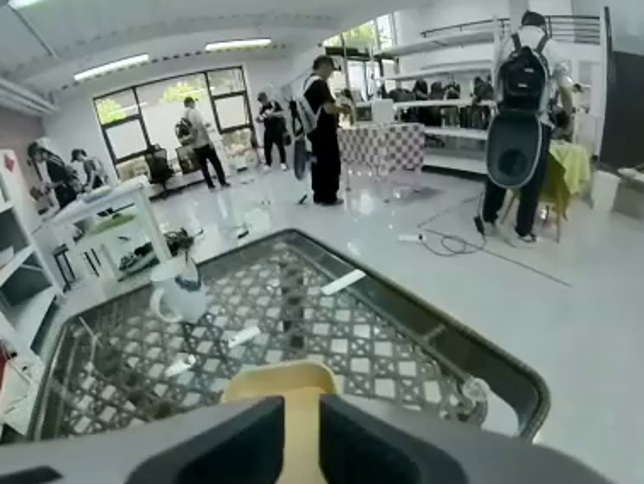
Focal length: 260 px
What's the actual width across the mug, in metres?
0.073 m.
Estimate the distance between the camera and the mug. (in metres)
0.363 m.
